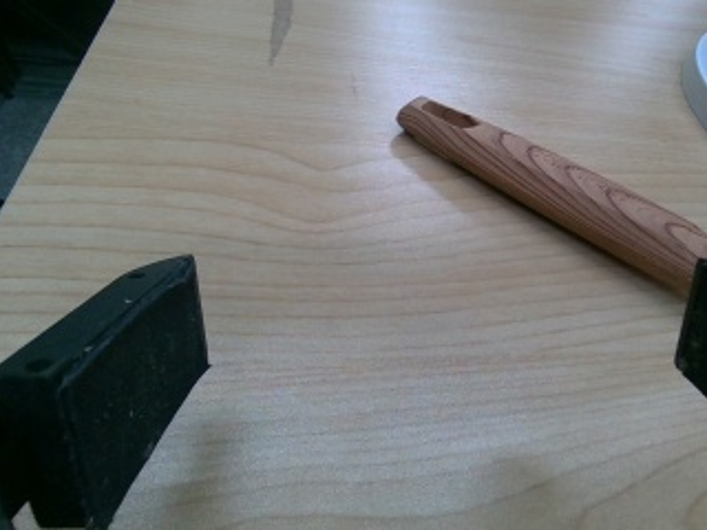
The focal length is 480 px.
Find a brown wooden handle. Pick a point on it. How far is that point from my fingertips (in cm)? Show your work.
Where the fingertips would meet: pixel (433, 273), depth ≈ 11.2 cm
Brown wooden handle: pixel (613, 217), depth ≈ 14.8 cm
Ahead = object depth − fingertip depth = 14.8 − 11.2 = 3.6 cm
Right of the fingertips ≈ 5.9 cm
Down from the fingertips ≈ -1.7 cm
Straight-line distance = √(ahead² + right² + down²) = √(3.6² + 5.9² + (-1.7)²) = 7.1 cm
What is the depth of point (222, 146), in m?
0.165
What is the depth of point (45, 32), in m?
1.089
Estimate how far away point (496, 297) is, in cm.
14.3
